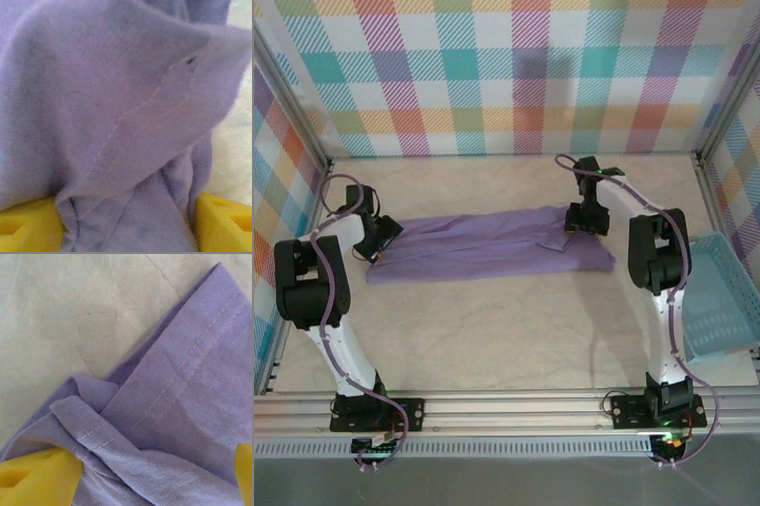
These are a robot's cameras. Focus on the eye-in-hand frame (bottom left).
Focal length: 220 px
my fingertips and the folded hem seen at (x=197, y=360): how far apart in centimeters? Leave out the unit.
4.6

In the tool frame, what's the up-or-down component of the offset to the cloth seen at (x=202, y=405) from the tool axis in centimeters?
1.0 up

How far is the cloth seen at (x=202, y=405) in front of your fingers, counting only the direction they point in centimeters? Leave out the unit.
2.2

